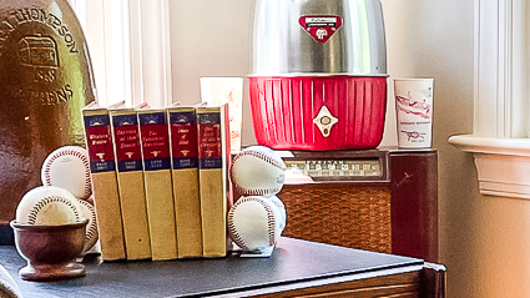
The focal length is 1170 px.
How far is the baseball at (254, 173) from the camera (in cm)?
159.0
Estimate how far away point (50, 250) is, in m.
1.42
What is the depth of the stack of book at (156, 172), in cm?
151.3
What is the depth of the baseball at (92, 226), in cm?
154.7
